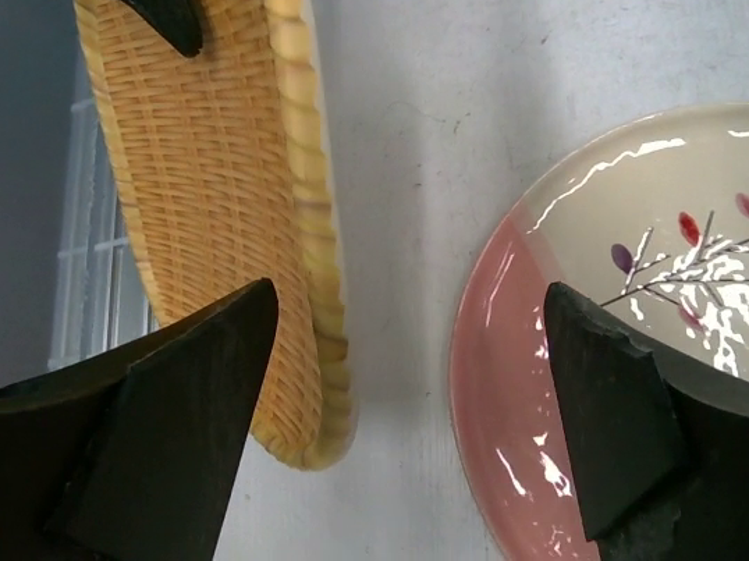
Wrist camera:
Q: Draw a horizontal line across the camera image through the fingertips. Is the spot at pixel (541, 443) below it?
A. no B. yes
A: B
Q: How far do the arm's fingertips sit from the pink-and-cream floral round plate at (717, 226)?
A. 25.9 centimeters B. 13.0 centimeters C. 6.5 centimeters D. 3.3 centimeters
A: B
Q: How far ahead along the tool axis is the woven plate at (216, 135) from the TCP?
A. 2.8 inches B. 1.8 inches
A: A
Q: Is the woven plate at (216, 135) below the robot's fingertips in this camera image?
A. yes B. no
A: B
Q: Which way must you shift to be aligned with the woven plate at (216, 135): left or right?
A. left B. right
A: A
